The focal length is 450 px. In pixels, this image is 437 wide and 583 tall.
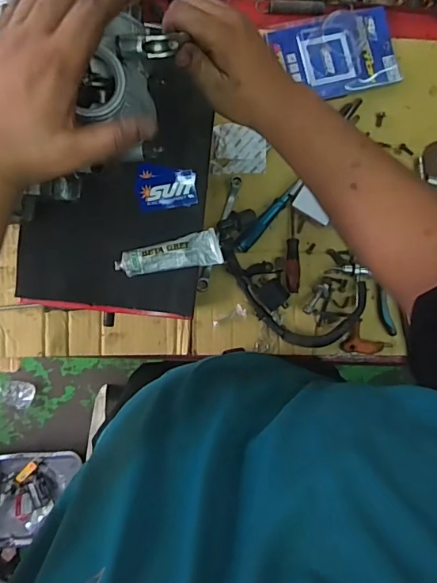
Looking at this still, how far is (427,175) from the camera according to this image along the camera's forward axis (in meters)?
0.75

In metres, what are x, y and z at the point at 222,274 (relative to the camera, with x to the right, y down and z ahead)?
(0.006, -0.028, 0.736)

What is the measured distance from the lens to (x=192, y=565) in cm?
22.0

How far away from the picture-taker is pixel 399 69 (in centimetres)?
73.6

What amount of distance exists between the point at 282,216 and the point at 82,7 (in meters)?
0.50

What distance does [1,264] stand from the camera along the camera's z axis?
70.3cm

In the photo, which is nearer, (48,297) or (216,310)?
(48,297)

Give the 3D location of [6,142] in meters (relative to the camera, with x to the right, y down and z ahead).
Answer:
(-0.136, -0.095, 0.288)

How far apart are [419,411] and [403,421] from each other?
16 mm

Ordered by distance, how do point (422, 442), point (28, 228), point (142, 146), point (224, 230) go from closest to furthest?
point (422, 442) < point (142, 146) < point (28, 228) < point (224, 230)

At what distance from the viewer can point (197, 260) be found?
0.56 metres

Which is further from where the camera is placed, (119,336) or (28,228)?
(119,336)

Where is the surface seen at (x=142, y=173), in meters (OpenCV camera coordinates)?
(-0.095, -0.148, 0.565)

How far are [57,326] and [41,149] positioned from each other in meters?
0.48

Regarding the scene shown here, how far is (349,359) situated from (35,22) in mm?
655

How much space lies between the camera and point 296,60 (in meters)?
0.72

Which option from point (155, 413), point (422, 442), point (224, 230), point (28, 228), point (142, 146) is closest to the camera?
point (422, 442)

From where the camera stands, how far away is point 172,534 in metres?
0.24

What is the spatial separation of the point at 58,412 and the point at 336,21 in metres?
1.29

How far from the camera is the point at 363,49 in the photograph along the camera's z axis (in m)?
0.72

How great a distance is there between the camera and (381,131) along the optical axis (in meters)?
0.75

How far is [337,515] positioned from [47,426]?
1400mm

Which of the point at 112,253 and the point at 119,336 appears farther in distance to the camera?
the point at 119,336
